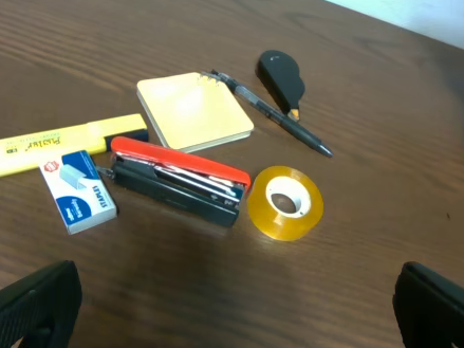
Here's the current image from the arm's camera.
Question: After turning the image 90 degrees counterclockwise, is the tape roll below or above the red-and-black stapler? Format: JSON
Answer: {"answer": "above"}

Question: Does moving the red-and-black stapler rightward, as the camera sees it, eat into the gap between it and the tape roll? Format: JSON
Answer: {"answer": "yes"}

